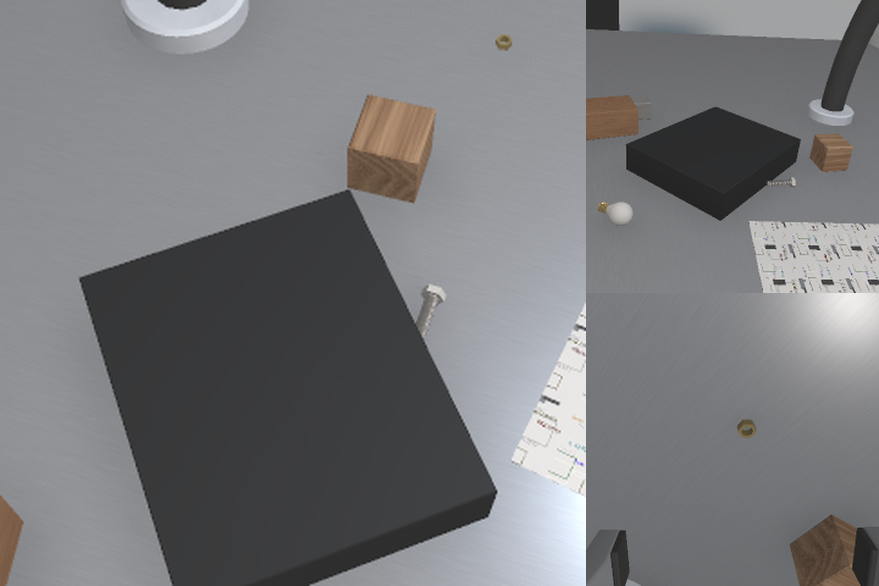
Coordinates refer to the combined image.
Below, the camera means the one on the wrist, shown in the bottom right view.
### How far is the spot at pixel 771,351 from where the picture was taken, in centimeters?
19.8 cm

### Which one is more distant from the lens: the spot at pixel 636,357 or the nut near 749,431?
the nut near 749,431

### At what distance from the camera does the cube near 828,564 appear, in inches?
10.6 in

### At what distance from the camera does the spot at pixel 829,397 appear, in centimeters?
22.0 cm

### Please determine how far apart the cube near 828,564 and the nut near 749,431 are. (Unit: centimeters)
11.2 cm

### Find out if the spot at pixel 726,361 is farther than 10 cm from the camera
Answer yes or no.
yes

